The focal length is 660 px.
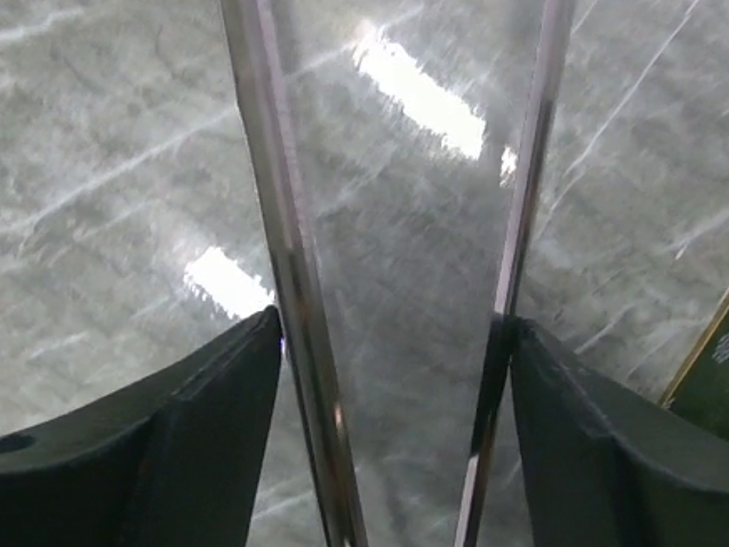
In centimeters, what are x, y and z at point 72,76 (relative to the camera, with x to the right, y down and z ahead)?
(-8.0, -5.5, 18.6)

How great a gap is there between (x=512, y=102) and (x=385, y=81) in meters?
0.035

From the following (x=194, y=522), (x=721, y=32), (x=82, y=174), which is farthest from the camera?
(x=82, y=174)

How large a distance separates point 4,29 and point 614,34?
0.550 feet

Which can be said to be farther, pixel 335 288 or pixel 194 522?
pixel 335 288

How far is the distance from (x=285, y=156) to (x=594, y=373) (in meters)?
0.108

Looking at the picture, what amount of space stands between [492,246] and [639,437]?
10.4 centimetres

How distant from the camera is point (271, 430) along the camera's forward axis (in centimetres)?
19.2

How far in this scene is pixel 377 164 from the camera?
18.0 centimetres

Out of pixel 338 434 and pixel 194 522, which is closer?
pixel 194 522

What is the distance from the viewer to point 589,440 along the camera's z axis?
0.262ft

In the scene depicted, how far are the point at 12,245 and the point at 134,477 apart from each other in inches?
5.51

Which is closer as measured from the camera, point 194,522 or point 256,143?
point 194,522

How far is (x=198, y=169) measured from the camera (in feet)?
0.608

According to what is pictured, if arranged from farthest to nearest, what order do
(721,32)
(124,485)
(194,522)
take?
(721,32) → (194,522) → (124,485)

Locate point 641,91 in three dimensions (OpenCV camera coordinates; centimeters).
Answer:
(7.6, -5.0, 17.1)

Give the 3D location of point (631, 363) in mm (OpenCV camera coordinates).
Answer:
(76, 26, 180)

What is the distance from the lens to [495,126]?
0.176 meters

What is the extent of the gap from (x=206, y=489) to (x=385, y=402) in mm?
90

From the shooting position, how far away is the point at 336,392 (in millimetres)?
189

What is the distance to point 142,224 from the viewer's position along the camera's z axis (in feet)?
0.619

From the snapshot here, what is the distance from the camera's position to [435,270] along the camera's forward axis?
0.597 ft

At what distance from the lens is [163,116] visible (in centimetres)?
18.4
